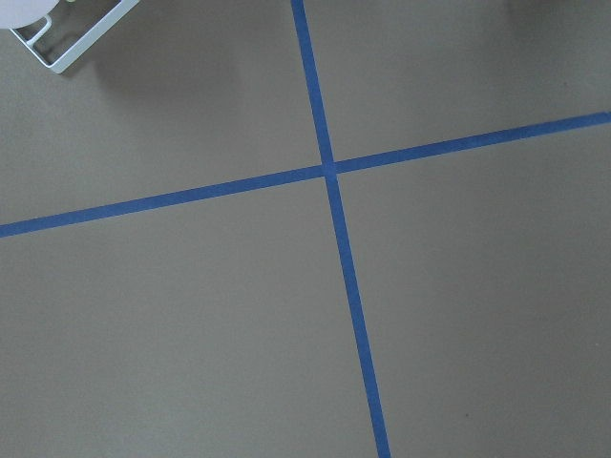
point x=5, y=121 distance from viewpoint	36.5 centimetres
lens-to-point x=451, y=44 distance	36.3 centimetres
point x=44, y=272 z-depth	36.4 centimetres
